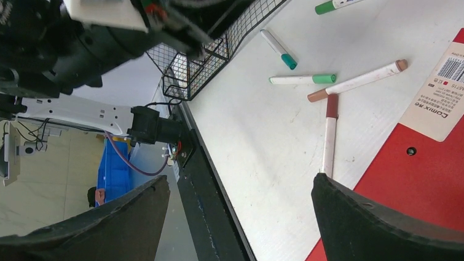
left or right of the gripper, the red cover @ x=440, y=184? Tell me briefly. right
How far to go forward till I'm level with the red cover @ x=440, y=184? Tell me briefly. 3.7 centimetres ahead.
